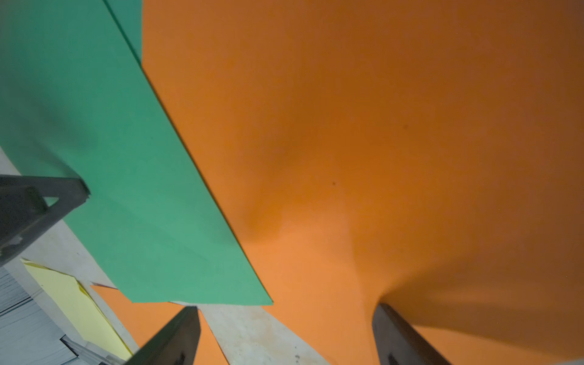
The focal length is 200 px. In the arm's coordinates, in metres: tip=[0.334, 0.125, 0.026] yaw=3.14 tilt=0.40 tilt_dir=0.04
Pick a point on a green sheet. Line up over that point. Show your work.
Green sheet: pixel (84, 120)
Where the gripper would land: (300, 282)
Gap right in the picture ~ -0.134 m
Gap up in the picture ~ 0.068 m
Picture right, in the arm's axes = (cos(yaw), sin(yaw)) = (cos(3.14), sin(3.14)) = (-1.000, 0.002)
Picture up, in the arm's axes = (-sin(yaw), cos(yaw)) = (-0.002, -1.000)
Move = gap right * picture right + gap up * picture up = -0.134 * (-1.000, 0.002) + 0.068 * (-0.002, -1.000) = (0.134, -0.068) m
Target = tip + move = (0.334, 0.125) + (0.134, -0.068) = (0.468, 0.057) m
Length of the move = sqrt(0.134**2 + (-0.068)**2) = 0.150 m
Lined up before moving (within 0.02 m)? 0.150 >= 0.02, so no
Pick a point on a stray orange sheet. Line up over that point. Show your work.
Stray orange sheet: pixel (143, 317)
Where the gripper would land: (300, 282)
Gap right in the picture ~ -0.184 m
Gap up in the picture ~ -0.135 m
Picture right, in the arm's axes = (cos(yaw), sin(yaw)) = (cos(3.14), sin(3.14)) = (-1.000, 0.002)
Picture up, in the arm's axes = (-sin(yaw), cos(yaw)) = (-0.002, -1.000)
Move = gap right * picture right + gap up * picture up = -0.184 * (-1.000, 0.002) + (-0.135) * (-0.002, -1.000) = (0.184, 0.135) m
Target = tip + move = (0.334, 0.125) + (0.184, 0.135) = (0.518, 0.260) m
Length of the move = sqrt(0.184**2 + 0.135**2) = 0.228 m
Lined up before moving (within 0.02 m)? 0.228 >= 0.02, so no
